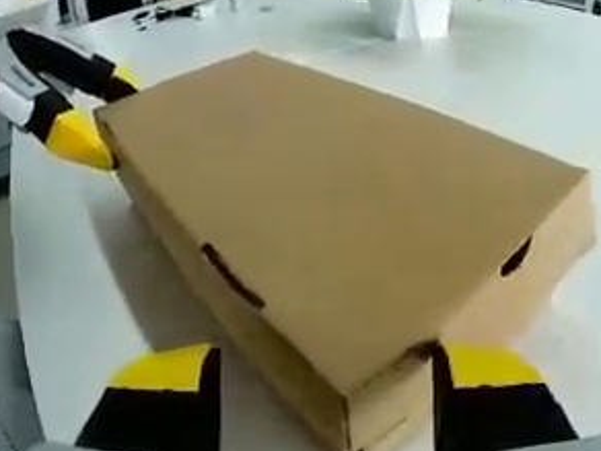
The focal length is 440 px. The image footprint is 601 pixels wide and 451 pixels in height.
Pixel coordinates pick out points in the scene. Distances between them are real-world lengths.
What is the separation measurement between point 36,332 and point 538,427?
0.290 metres

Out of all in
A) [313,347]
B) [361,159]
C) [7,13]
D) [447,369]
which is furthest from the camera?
[7,13]

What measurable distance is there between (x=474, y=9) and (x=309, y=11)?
387 mm

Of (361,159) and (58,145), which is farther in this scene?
(58,145)

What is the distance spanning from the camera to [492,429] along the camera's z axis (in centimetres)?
7.1

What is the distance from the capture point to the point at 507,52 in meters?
0.581

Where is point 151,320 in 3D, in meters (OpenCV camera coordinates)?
(-0.093, 0.061, 0.257)

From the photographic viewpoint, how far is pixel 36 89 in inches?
9.12

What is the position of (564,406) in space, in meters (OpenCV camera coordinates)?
(0.128, 0.096, 0.174)

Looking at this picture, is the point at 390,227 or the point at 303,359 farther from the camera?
the point at 390,227

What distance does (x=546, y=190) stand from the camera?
0.499ft

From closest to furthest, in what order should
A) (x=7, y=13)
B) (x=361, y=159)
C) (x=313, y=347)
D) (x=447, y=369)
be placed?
1. (x=447, y=369)
2. (x=313, y=347)
3. (x=361, y=159)
4. (x=7, y=13)

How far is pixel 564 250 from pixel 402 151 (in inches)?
3.32

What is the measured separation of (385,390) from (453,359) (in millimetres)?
25

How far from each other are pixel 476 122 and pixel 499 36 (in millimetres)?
377

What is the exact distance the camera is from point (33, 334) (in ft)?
0.816

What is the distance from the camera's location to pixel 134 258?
0.304 metres

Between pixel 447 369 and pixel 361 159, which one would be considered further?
pixel 361 159

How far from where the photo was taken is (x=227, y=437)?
19.3 cm

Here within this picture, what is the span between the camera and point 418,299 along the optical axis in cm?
12.3

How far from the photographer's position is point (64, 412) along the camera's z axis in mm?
203

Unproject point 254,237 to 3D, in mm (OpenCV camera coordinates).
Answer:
(-17, 5, 156)

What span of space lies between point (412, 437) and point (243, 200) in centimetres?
13.3
